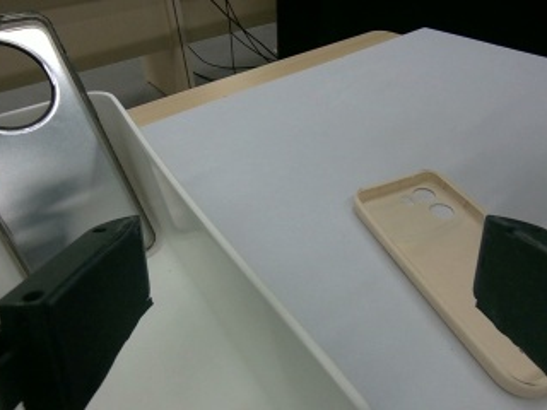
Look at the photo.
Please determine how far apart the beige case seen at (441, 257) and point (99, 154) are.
0.243 meters
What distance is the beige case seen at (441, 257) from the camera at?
0.253 meters
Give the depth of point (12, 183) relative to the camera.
0.225 meters
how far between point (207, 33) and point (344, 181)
1.578 meters
